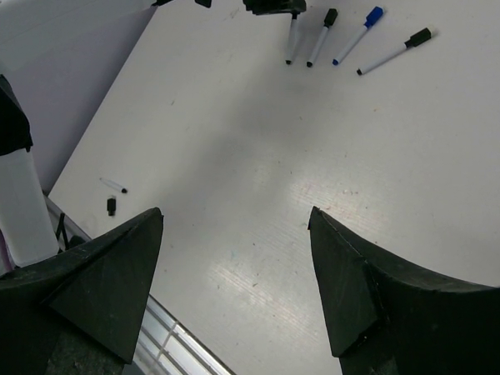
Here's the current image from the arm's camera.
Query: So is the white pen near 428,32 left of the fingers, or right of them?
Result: Right, judging by the image.
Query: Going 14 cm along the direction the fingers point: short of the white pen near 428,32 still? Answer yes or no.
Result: yes
